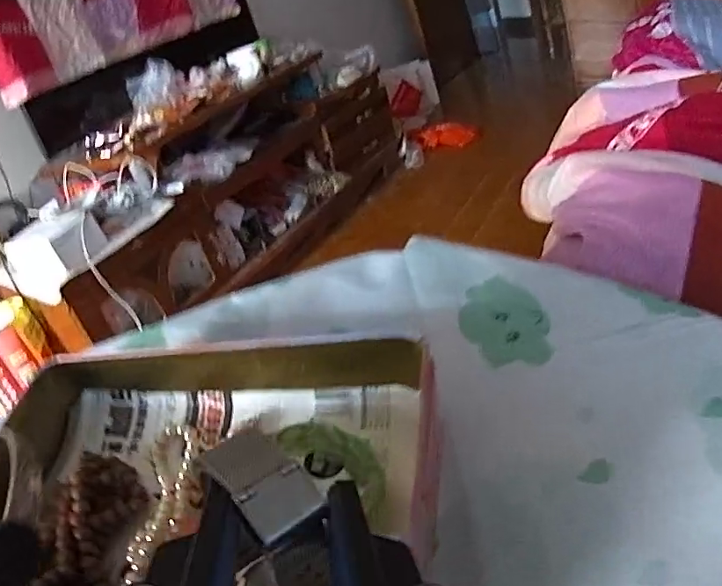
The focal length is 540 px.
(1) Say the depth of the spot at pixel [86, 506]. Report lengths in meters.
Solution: 0.195
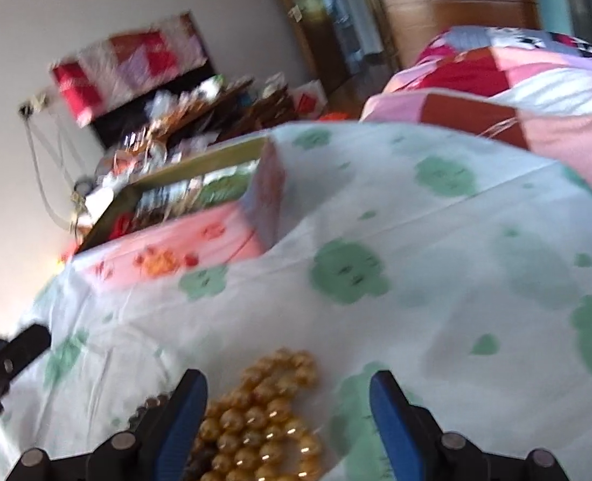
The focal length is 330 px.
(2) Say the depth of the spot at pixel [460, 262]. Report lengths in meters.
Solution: 0.173
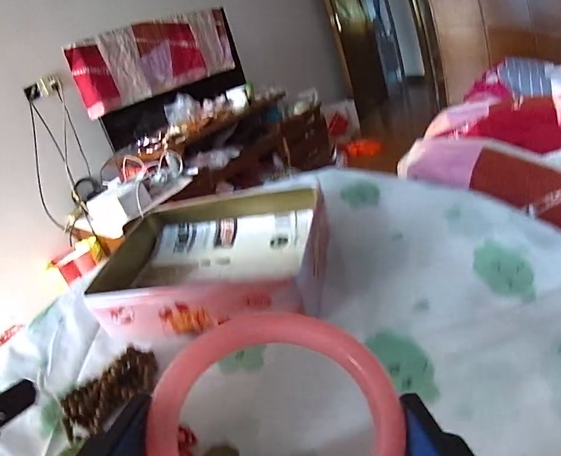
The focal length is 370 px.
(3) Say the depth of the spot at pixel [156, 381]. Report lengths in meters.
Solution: 0.236
